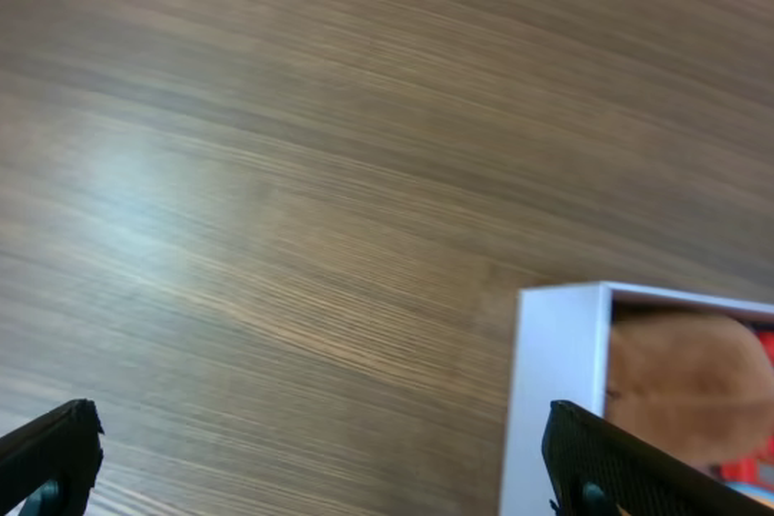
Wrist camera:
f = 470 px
Q: What's the sideways correction so the jaws line up with the brown plush seen at (694, 389), in millimeters? Roughly is fine.
A: 197 millimeters to the right, more or less.
Q: How far forward along the gripper's axis does the brown plush seen at (694, 389) sit relative to the gripper's fingertips, in millimeters? Roughly is fine.
A: Around 119 millimeters forward.
